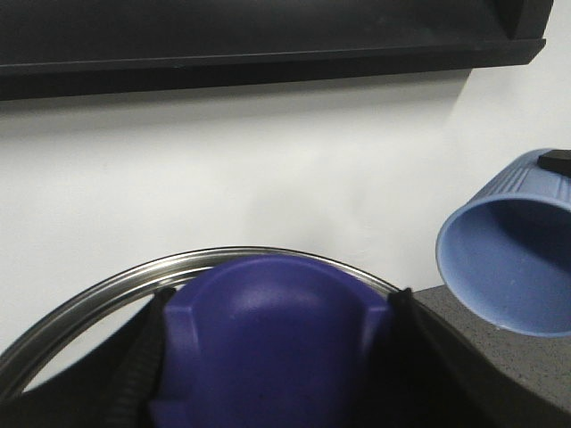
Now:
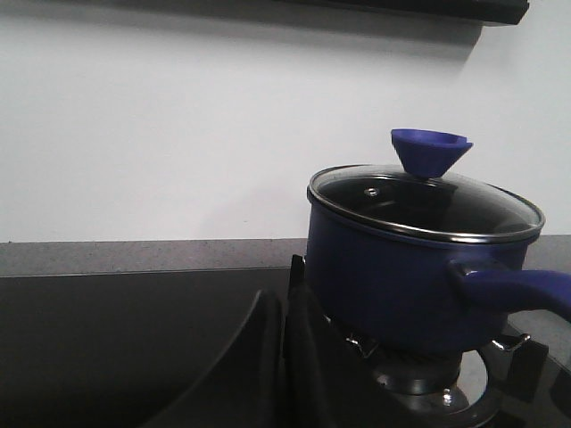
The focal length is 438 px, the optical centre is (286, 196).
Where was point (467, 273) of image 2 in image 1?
out of view
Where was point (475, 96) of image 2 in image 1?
[469, 136]
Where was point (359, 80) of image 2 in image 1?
[327, 145]
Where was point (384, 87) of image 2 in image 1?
[359, 147]
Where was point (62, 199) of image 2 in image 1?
out of view
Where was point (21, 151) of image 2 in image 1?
out of view
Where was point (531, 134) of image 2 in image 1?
hidden
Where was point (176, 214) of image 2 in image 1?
hidden
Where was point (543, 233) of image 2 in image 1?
hidden
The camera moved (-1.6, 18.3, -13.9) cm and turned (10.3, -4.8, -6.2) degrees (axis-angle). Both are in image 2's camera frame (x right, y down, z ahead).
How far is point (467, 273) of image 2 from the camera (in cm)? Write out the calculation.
Match in image 1: out of view, so can't triangulate
Estimated depth ≈ 25.5 cm
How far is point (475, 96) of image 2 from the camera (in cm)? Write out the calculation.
Match in image 1: (469, 136)
Lens distortion: small
Without the rotation = (469, 136) rotated by (-10.3, 4.8, 6.2) degrees = (514, 237)
Parallax in y = 237 − 96 = 141 px
Pixels from centre = 237 − 196 = 41 px
Depth = (focal length × move down − pixels from centre × move ahead) ÷ parallax = (438 × 18.3 − 41 × (-13.9)) ÷ 141 = (8015.4 − (-569.9)) ÷ 141 = 8585.3 ÷ 141 = 60.9 cm
